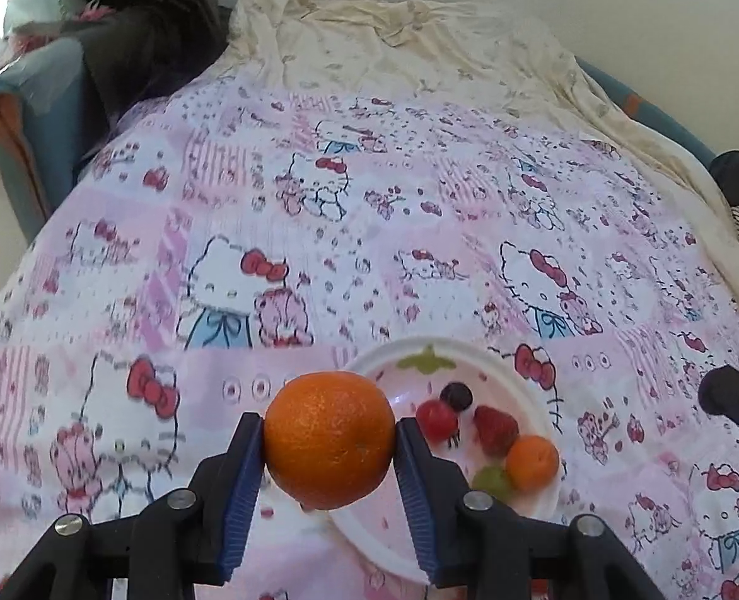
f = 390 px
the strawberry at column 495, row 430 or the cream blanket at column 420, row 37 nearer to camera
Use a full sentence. Between the strawberry at column 495, row 430 and the cream blanket at column 420, row 37, the one closer to the camera is the strawberry.
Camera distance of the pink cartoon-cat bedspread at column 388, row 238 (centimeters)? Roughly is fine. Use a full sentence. The pink cartoon-cat bedspread at column 388, row 238 is at a depth of 42 cm.
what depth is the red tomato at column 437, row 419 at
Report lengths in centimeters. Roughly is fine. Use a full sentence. The camera's distance to the red tomato at column 437, row 419 comes out to 28 cm.
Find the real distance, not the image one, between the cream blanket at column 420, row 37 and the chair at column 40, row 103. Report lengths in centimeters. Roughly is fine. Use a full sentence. Between the cream blanket at column 420, row 37 and the chair at column 40, row 103, the distance is 120 cm.
